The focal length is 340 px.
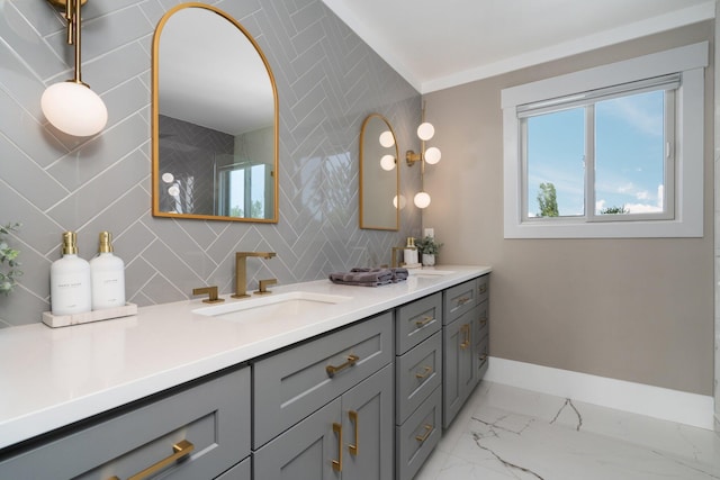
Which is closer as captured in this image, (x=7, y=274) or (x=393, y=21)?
(x=7, y=274)

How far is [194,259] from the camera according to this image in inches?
47.5

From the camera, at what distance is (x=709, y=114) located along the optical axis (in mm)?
1972

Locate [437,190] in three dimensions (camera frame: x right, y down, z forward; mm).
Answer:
(658, -423, 2906)

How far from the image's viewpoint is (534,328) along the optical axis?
249 cm

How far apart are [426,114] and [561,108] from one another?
1.02 m

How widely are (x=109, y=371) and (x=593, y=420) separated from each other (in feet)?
8.33

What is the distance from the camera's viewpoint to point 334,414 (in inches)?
37.2

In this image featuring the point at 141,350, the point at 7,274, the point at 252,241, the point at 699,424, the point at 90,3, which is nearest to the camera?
the point at 141,350

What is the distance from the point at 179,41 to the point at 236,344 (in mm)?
1092

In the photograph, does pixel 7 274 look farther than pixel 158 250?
No

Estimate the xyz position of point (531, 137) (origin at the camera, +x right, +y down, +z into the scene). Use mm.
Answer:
(1316, -786, 2611)

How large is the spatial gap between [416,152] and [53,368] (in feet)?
8.90

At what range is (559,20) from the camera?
215 cm

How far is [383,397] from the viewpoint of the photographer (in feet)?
3.88

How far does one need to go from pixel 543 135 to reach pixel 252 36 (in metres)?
2.16

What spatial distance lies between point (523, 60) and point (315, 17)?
1.65m

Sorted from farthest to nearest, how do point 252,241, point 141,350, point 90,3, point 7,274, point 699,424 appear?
point 699,424 > point 252,241 > point 90,3 > point 7,274 > point 141,350

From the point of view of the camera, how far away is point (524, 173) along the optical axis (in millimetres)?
2613

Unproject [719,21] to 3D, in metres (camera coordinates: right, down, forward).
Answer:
(1.95, -1.18, 1.84)

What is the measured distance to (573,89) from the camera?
2.37 m

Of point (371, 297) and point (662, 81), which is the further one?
point (662, 81)

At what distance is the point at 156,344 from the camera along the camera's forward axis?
26.8 inches
